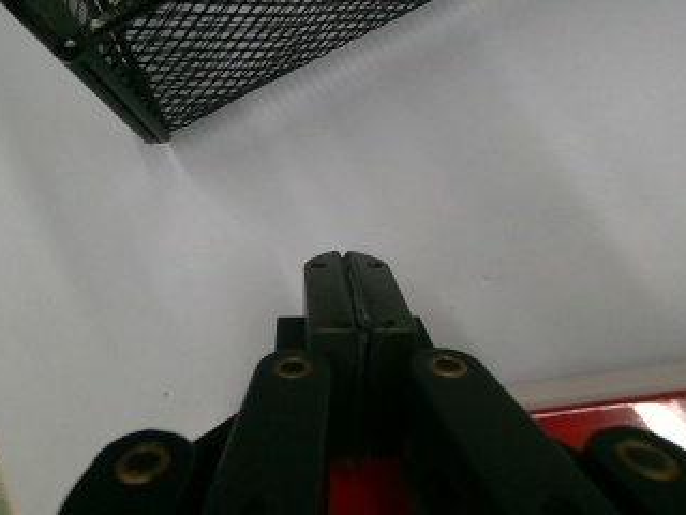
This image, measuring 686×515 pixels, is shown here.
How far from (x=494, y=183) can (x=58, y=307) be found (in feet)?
0.469

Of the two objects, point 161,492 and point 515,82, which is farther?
point 515,82

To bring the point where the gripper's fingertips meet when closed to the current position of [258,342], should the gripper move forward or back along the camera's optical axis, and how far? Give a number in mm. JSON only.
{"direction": "forward", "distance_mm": 27}

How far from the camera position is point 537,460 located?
0.055 m

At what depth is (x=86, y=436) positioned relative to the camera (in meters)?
0.136

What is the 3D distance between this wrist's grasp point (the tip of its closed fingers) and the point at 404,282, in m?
0.036

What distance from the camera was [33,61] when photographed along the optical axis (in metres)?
0.157

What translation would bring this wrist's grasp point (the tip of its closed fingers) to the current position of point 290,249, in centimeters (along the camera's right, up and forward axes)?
(-1.6, 0.9, 3.2)

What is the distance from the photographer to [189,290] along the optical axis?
0.469 feet

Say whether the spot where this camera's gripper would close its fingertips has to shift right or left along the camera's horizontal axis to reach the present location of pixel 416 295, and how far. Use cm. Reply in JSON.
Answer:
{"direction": "right", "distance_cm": 2.3}

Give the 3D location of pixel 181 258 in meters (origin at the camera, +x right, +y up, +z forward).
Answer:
(-0.052, 0.000, 0.145)

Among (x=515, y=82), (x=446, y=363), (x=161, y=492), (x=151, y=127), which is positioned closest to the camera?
(x=161, y=492)

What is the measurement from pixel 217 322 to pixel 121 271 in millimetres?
36

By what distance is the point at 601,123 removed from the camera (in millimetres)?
150

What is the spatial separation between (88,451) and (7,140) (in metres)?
0.109

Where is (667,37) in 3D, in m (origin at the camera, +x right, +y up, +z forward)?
(0.101, 0.069, 0.154)

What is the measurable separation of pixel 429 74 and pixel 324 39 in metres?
0.036

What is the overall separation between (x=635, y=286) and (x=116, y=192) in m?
0.162

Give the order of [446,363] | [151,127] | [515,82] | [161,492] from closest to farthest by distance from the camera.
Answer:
[161,492] → [446,363] → [151,127] → [515,82]

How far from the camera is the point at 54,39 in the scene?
0.282 ft

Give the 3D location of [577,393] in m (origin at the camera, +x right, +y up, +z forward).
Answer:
(0.066, -0.038, 0.137)

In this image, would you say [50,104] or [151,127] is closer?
[151,127]

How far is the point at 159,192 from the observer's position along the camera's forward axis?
5.84 inches

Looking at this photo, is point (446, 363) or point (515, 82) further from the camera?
point (515, 82)

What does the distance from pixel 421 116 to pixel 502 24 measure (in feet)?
0.136

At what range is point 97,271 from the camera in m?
0.144

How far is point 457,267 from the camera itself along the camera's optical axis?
0.144 m
